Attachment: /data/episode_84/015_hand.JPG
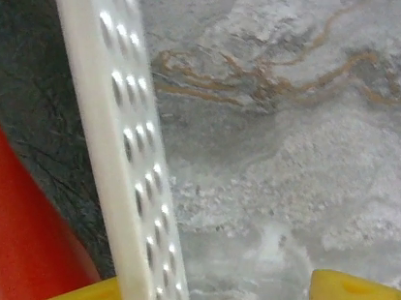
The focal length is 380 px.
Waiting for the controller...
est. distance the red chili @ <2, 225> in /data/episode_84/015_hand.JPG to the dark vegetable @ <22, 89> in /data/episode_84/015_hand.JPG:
50 mm
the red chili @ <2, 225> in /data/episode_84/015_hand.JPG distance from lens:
138 mm
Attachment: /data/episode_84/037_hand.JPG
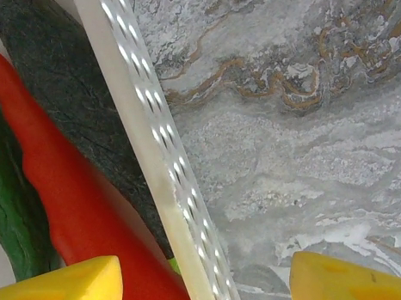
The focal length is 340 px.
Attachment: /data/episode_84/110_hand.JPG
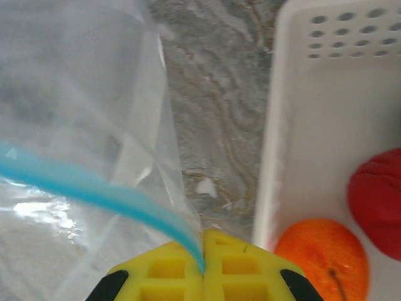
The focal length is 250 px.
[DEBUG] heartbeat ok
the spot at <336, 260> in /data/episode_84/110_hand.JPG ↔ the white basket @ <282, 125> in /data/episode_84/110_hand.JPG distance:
94 mm
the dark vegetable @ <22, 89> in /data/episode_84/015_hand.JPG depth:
124 mm
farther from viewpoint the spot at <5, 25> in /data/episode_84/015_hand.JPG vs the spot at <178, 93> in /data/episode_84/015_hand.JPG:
the spot at <178, 93> in /data/episode_84/015_hand.JPG
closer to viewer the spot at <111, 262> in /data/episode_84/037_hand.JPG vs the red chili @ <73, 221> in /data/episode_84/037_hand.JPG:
the spot at <111, 262> in /data/episode_84/037_hand.JPG
